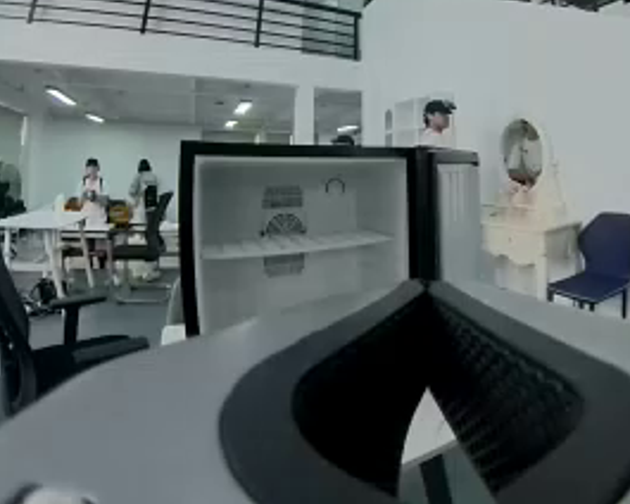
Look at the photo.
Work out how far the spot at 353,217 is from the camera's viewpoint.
87.3 cm.
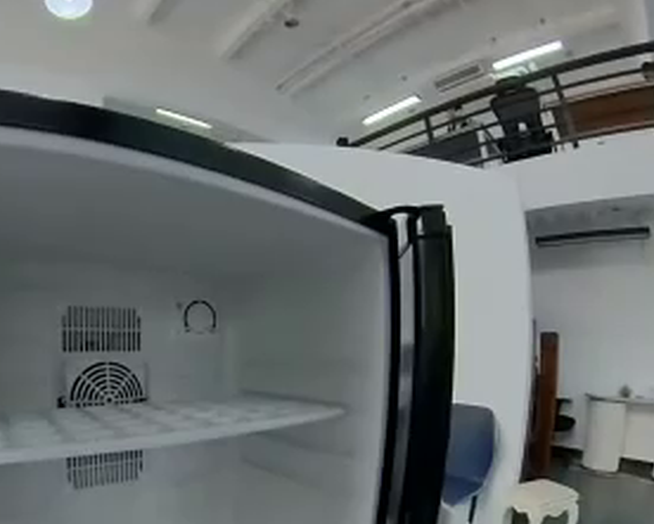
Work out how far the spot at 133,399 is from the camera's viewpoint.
31.5 cm.
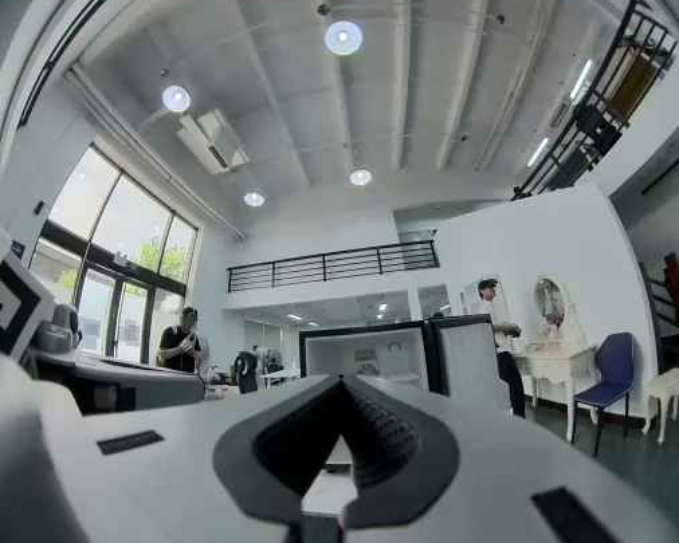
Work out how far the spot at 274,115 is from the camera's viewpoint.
370.7 cm.
